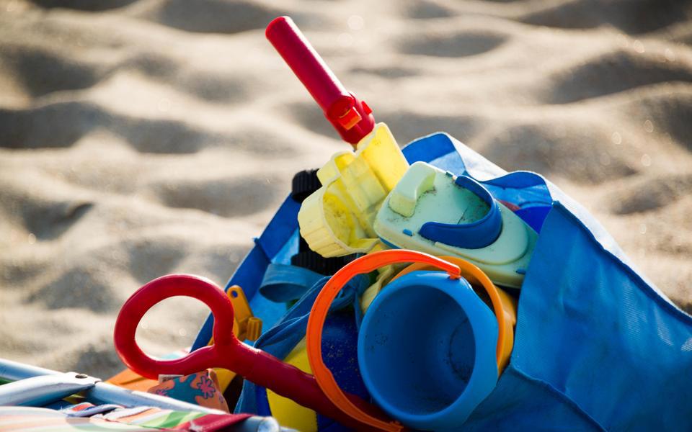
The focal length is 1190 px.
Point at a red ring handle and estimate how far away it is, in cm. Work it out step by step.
Position in the image: (158, 296)
Edge pixels: (116, 346), (230, 303)
Apparent size = sqrt((230 - 116)**2 + (346 - 303)**2) = 122 px
Real size ~ 11.3 cm
Depth = focal length * real size / apparent size = 1190 * 11.3 / 122 = 110.2 cm
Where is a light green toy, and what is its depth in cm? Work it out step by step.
Position in the image: (455, 222)
Edge pixels: (389, 194), (530, 255)
Apparent size = sqrt((530 - 389)**2 + (255 - 194)**2) = 154 px
Real size ~ 15.2 cm
Depth = focal length * real size / apparent size = 1190 * 15.2 / 154 = 117.5 cm
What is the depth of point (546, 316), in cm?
110.8
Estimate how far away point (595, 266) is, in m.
1.130
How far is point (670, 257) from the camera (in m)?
1.604
